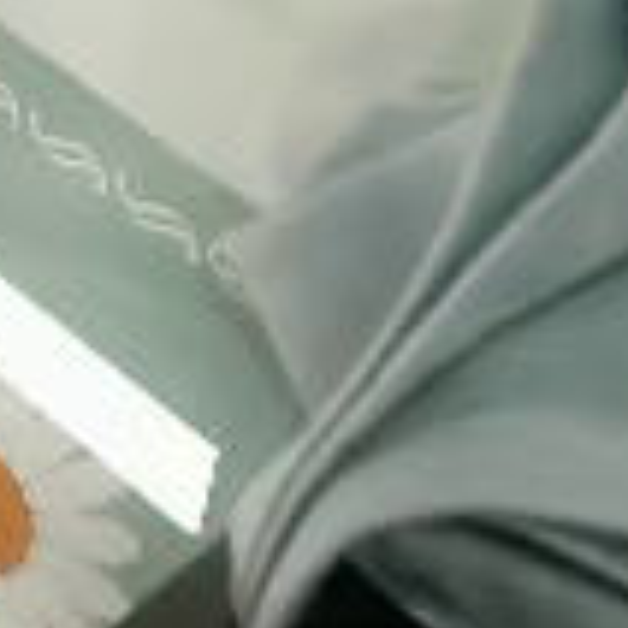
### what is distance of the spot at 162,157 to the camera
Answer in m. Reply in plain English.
The spot at 162,157 sits 0.352 m from the camera.

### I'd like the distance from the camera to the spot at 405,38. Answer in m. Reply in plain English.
The distance from the camera to the spot at 405,38 is 0.303 m.

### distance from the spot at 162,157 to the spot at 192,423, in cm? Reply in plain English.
The spot at 162,157 and the spot at 192,423 sit about 7.1 cm from each other.

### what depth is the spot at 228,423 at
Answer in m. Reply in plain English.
Seen from the camera, the spot at 228,423 lies at a depth of 0.355 m.

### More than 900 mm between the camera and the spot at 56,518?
Nope

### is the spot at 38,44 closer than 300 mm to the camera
Nope

